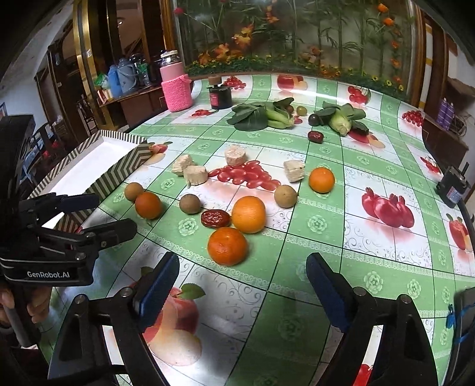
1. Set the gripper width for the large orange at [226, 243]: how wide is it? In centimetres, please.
3.3
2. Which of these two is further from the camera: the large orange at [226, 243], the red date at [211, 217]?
red date
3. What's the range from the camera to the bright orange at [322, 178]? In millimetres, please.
188
